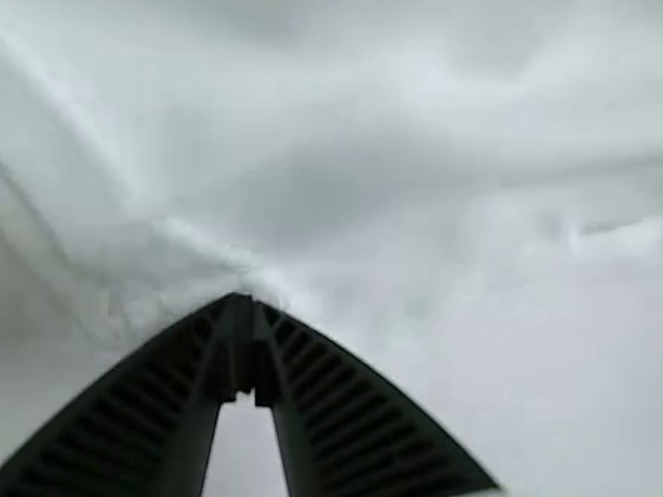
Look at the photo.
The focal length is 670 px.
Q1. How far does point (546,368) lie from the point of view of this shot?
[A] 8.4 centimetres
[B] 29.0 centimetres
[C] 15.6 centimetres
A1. C

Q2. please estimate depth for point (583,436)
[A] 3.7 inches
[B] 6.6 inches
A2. B

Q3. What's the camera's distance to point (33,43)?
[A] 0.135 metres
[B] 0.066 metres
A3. A

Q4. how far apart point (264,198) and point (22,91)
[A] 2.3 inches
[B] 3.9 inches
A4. A

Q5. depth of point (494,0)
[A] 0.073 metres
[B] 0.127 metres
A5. B

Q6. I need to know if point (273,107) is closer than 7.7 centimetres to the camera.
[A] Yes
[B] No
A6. B

